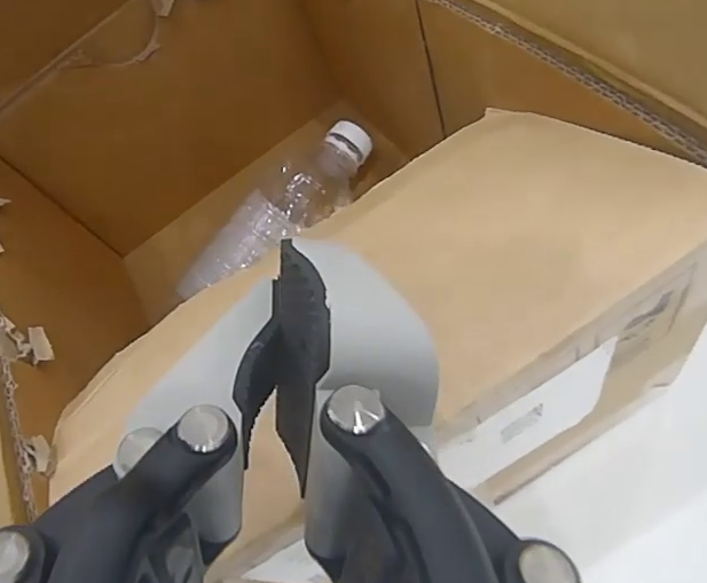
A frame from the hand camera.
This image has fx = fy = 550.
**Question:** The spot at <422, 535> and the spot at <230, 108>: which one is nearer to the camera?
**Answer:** the spot at <422, 535>

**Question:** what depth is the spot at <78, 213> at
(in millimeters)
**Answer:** roughly 353 millimeters

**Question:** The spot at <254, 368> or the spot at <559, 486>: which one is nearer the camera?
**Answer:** the spot at <254, 368>

